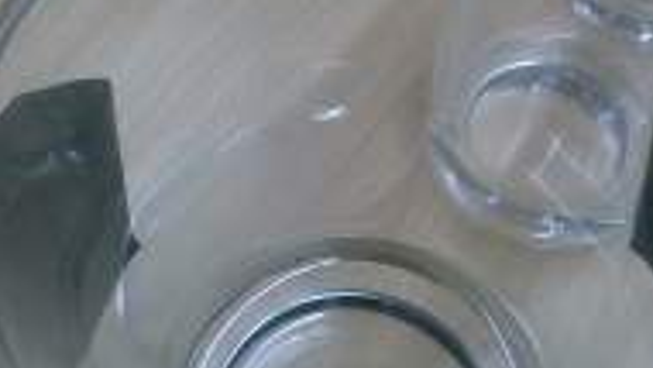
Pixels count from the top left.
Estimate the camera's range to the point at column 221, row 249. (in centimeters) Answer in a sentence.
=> The point at column 221, row 249 appears at a camera distance of 17.5 centimeters.
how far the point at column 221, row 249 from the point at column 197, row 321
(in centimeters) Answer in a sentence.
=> The distance from the point at column 221, row 249 to the point at column 197, row 321 is 1.8 centimeters.
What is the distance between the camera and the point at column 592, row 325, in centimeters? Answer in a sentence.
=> Seen from the camera, the point at column 592, row 325 lies at a depth of 17.1 centimeters.
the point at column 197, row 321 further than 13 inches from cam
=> no
